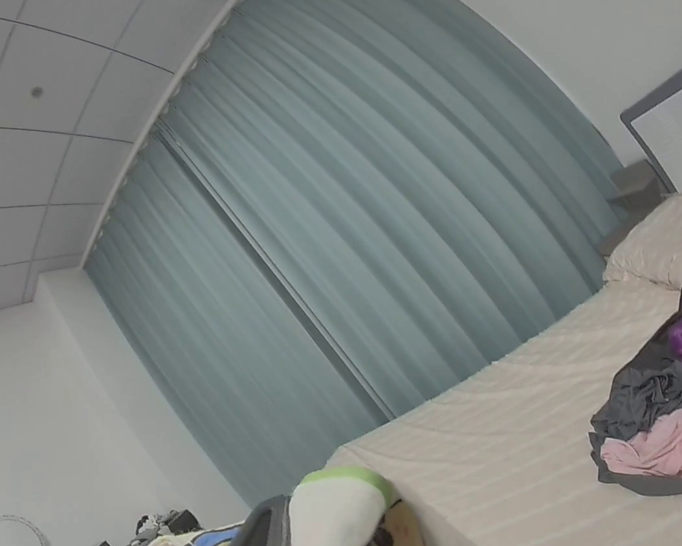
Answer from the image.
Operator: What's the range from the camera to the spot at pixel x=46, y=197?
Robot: 72.9 in, roughly.
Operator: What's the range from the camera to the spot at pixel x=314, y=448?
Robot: 78.5 in, roughly.
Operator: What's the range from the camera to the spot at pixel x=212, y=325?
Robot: 85.6 in, roughly.
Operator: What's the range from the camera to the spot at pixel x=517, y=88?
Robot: 57.9 in, roughly.
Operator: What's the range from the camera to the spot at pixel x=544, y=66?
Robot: 54.2 in, roughly.
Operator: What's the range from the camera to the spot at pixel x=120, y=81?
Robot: 67.6 in, roughly.
